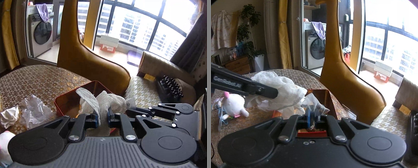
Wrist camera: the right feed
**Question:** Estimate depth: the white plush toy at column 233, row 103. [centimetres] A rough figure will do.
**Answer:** around 27 cm

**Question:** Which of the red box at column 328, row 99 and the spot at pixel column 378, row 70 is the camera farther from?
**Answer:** the spot at pixel column 378, row 70

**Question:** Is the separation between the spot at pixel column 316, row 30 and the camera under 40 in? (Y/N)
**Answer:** N

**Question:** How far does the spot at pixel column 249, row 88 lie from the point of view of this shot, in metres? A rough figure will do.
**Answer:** around 0.09 m

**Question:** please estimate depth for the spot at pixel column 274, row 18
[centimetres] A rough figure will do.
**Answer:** around 127 cm

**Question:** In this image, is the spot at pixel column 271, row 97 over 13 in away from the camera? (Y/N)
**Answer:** N

